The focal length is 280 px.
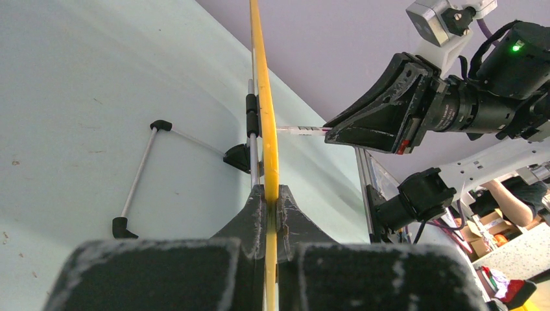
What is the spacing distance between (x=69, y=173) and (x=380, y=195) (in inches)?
24.43

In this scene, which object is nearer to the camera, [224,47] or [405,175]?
[224,47]

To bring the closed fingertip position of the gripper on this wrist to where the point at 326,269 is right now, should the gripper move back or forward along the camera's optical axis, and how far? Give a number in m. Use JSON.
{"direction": "back", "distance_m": 0.117}

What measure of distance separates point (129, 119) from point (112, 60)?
9.8 cm

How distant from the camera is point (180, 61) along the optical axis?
0.452 m

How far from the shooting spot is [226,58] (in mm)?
588

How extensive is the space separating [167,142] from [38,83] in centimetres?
12.7

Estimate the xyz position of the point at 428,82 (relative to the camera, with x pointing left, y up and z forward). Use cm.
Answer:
(-15.5, 7.5, 28.3)

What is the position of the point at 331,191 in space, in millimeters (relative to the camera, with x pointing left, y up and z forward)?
(-106, -70, 546)

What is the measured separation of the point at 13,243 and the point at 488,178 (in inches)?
24.99

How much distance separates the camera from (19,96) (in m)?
0.238

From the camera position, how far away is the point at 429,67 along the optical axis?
289 mm

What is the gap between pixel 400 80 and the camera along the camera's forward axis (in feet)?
0.945

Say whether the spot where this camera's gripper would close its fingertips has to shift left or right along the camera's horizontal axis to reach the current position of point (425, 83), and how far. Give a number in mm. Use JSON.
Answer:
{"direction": "right", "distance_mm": 153}

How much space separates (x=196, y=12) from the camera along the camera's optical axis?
24.78 inches

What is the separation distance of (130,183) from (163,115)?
11.7 cm

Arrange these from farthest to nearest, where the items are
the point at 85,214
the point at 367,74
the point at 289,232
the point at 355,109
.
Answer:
the point at 367,74 > the point at 355,109 > the point at 85,214 > the point at 289,232

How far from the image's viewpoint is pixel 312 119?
0.726 m

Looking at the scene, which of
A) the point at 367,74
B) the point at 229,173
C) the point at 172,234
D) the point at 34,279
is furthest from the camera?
the point at 367,74

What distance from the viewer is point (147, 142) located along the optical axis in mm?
305

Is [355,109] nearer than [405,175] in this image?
Yes

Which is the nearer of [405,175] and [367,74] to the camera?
[367,74]

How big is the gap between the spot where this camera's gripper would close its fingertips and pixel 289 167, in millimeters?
340

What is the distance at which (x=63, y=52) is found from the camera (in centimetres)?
30.1

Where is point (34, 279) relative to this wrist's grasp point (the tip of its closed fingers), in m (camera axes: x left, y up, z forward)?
(0.151, -0.059, 0.026)

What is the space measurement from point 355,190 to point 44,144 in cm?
55.5

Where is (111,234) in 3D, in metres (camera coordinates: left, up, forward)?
(0.133, -0.063, 0.222)
